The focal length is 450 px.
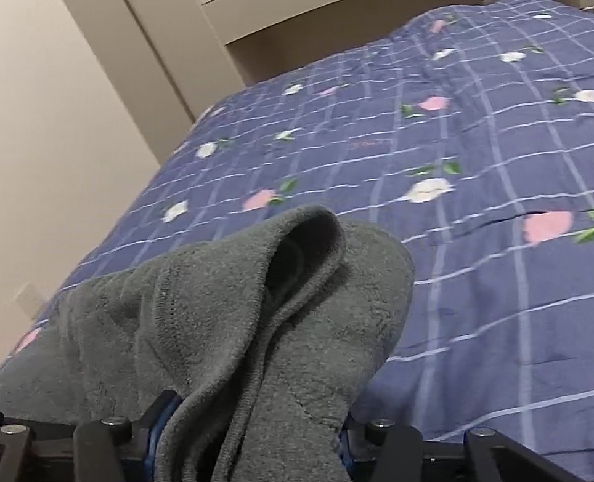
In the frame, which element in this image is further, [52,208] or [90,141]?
[90,141]

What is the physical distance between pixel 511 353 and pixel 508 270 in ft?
0.247

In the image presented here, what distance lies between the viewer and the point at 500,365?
0.787 ft

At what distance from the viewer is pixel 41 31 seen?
1.496 m

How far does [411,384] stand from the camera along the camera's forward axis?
0.270 metres

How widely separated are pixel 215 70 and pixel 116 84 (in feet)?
1.542

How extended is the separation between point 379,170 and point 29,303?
4.039 feet

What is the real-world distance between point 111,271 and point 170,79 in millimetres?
1419

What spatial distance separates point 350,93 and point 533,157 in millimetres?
486

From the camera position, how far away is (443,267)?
341mm

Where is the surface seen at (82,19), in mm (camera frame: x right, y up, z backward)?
(-884, 985, -1663)

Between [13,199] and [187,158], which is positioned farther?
[13,199]

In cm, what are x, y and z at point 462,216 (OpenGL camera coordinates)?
(14.2, 2.3, -37.9)

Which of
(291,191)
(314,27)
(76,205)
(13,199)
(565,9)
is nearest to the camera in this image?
(291,191)

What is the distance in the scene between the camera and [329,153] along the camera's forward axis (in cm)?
61.7

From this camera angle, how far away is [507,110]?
499 millimetres

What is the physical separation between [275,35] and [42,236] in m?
1.257

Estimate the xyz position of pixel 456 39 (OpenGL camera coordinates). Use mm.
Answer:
(332, 417, -841)

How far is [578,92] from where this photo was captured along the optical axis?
0.475m

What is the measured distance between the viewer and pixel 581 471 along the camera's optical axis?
16.7 centimetres

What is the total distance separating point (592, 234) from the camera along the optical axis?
0.932 feet

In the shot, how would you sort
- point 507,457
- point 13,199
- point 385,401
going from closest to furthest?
1. point 507,457
2. point 385,401
3. point 13,199

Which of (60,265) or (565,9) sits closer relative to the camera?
(565,9)
